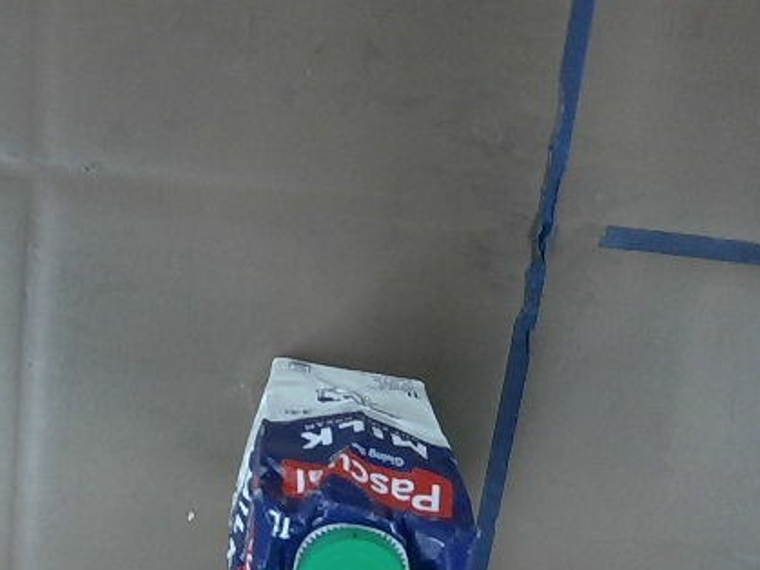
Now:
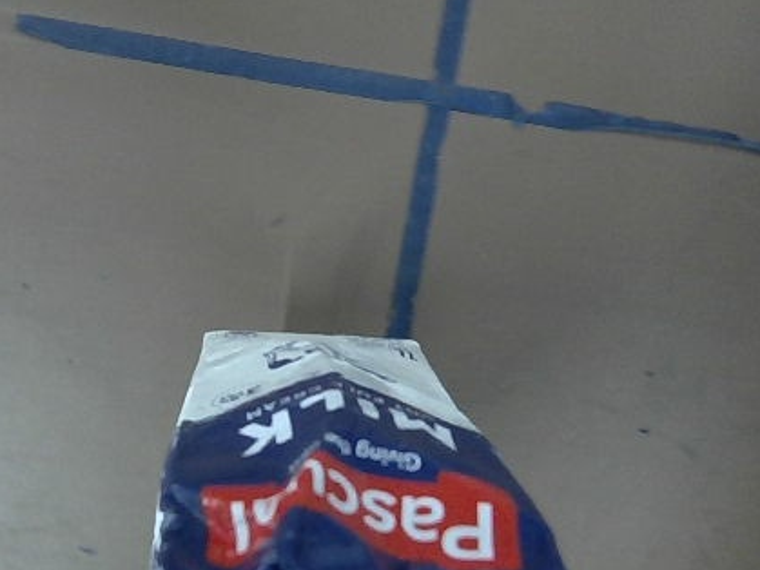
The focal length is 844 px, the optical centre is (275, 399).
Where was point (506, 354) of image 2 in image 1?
out of view
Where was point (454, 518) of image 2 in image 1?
moved
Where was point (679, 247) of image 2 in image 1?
out of view
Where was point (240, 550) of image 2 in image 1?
moved
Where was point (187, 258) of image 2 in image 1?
out of view
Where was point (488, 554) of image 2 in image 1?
moved
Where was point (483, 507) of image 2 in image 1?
moved
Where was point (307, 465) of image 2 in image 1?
moved
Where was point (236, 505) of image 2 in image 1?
moved
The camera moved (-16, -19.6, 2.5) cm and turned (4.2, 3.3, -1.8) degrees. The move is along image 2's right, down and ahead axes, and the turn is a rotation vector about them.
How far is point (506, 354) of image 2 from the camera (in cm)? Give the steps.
In image 1: out of view, so can't triangulate
Depth by eye ≈ 34.7 cm
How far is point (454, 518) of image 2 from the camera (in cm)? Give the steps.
In image 1: it moved, so can't triangulate
Depth by eye ≈ 14.1 cm
